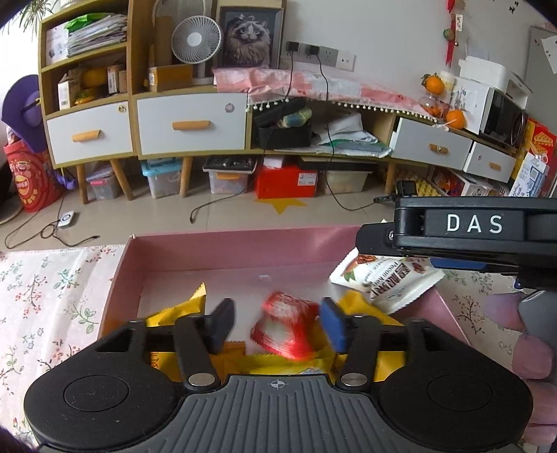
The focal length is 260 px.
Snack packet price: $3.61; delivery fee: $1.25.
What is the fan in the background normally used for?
It is normally used to blow air to keep people cool.
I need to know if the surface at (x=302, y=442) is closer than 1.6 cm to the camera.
no
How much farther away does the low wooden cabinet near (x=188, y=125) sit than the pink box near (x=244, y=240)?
Close to 51.6 cm.
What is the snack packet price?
The snack packet price is $3.61.
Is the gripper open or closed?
The gripper is open, with a gap between its two black fingers.
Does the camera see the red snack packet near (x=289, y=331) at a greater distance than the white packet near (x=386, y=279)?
no
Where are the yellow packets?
In the pink box
